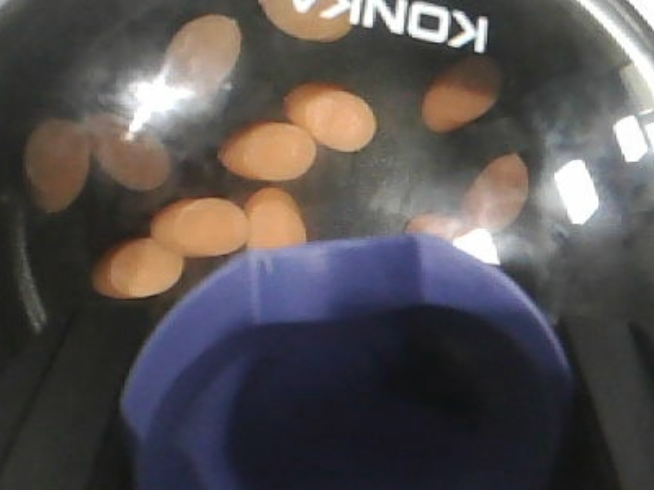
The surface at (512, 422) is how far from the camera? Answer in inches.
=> Around 3.9 inches.
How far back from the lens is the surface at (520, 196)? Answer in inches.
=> Around 9.0 inches.
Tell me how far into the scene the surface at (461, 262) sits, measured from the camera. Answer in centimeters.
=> Around 9.4 centimeters.
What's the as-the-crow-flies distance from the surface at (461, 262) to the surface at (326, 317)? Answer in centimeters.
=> Around 1.7 centimeters.
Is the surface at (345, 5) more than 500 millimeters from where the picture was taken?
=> No.
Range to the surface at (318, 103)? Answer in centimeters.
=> Around 22.5 centimeters.
